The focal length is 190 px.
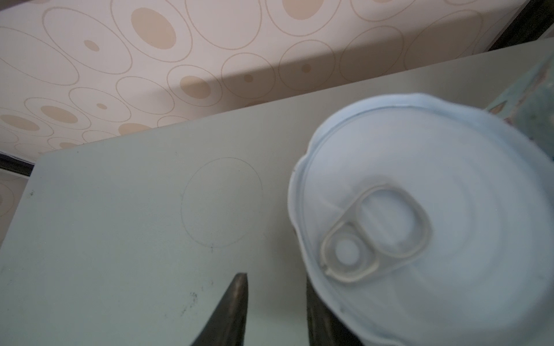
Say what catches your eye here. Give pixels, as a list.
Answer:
- light-blue labelled can (462, 184)
- silver-lidded can (420, 224)

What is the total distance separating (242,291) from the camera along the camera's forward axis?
0.08 m

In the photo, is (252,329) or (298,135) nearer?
(252,329)

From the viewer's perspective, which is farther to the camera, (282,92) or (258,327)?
(282,92)

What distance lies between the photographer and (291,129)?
0.14 meters

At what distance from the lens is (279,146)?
0.14m

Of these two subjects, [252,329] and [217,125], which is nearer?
[252,329]

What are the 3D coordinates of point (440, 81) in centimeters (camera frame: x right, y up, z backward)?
(11.4, 5.9, -13.6)

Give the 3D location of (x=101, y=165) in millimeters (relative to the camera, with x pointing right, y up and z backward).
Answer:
(-149, 4, -165)

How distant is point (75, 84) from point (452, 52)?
69.4 cm

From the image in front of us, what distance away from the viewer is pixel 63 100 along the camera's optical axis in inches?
15.94

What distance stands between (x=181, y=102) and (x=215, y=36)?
0.589ft

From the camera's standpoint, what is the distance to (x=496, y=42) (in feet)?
1.03

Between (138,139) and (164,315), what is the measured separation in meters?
0.13

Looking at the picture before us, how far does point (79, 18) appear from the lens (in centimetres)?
27.3

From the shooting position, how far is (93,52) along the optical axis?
0.32 m

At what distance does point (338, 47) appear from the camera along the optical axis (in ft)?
1.06

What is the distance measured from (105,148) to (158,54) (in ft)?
0.76
